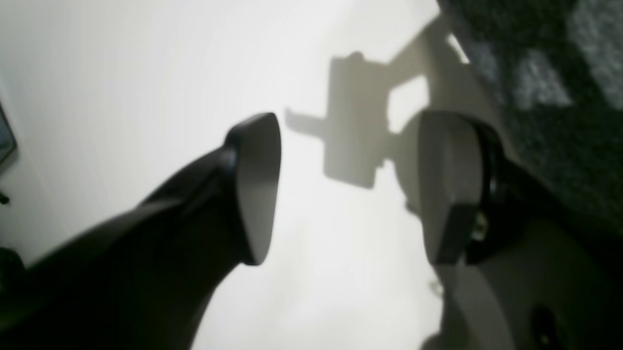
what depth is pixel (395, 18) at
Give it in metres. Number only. 0.138
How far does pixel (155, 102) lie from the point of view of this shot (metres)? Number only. 0.283
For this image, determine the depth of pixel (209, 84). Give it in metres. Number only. 0.231
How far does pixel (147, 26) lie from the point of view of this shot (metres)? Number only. 0.256
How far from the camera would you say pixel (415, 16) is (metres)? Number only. 0.132
